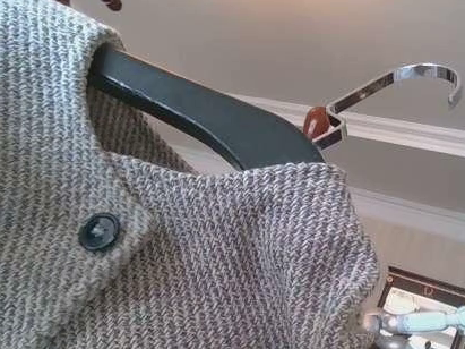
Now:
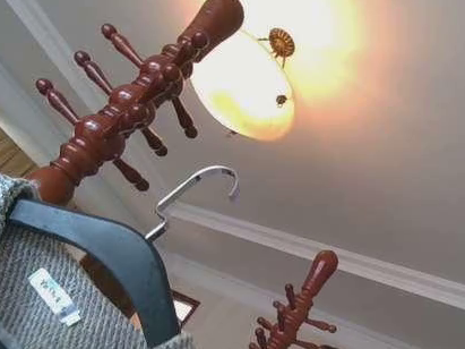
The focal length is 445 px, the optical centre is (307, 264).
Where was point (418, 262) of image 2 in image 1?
[412, 112]
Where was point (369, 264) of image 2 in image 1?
[361, 122]
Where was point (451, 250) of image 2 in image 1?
[448, 94]
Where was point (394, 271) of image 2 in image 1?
[388, 126]
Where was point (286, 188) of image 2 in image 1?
[263, 47]
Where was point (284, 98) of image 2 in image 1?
out of view
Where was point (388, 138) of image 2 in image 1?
out of view
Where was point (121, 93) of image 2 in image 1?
out of view
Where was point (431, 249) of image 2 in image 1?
[426, 96]
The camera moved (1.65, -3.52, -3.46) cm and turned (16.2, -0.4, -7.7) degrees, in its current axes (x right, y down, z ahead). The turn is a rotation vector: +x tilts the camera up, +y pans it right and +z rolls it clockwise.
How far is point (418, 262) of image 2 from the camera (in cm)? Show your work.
Match in image 1: (412, 112)
Lens distortion: small
Without the rotation = (412, 112) rotated by (-16.2, 0.4, 7.7) degrees = (420, 257)
Shift in y = 257 − 262 = -5 px, too small to triangulate
Depth by eye ≈ 300.8 cm
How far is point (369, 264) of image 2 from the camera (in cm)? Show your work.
Match in image 1: (361, 122)
Lens distortion: small
Without the rotation = (361, 122) rotated by (-16.2, 0.4, 7.7) degrees = (371, 260)
Shift in y = 260 − 264 = -4 px, too small to triangulate
Depth by eye ≈ 329.7 cm
